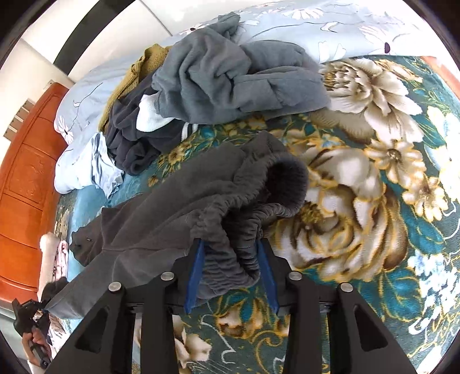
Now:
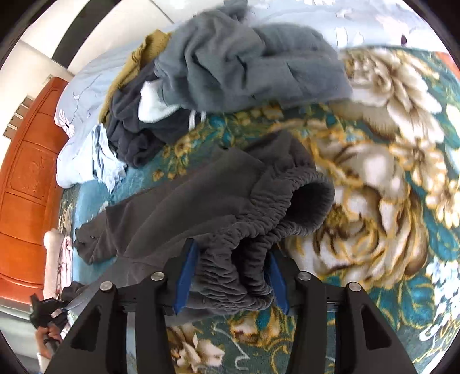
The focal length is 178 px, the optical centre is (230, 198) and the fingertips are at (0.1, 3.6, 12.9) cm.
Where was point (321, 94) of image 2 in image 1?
[299, 105]
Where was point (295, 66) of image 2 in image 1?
[275, 81]
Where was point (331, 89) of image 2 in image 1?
[308, 101]
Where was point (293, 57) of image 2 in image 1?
[273, 73]
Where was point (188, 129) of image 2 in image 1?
[181, 139]
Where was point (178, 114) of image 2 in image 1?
[172, 124]
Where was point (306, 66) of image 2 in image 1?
[285, 81]
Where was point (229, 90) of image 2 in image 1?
[217, 104]
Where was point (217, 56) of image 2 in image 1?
[208, 73]
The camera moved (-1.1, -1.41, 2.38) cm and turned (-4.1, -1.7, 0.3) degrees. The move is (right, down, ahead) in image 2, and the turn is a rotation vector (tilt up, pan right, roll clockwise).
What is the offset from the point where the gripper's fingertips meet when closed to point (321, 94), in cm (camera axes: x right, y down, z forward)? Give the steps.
Same point in image 1: (299, 105)
Lens distortion: too large to triangulate
Estimated depth ≈ 16.7 cm
Right of the camera ≈ 11.0 cm
Down from the camera ≈ -12.5 cm
Offset = (right, down, depth) - fingertips = (11.0, -12.5, 16.7) - (0.1, 3.6, 12.9) = (10.9, -16.1, 3.8) cm
Between the fingers? no
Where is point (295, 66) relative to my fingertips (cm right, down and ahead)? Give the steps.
Same point in image 1: (275, 81)
Lens distortion: too large to triangulate
Estimated depth ≈ 14.4 cm
Right of the camera ≈ 7.1 cm
Down from the camera ≈ -14.3 cm
Offset = (right, down, depth) - fingertips = (7.1, -14.3, 14.4) - (0.1, 3.6, 12.9) = (7.0, -17.9, 1.5) cm
Between the fingers? no
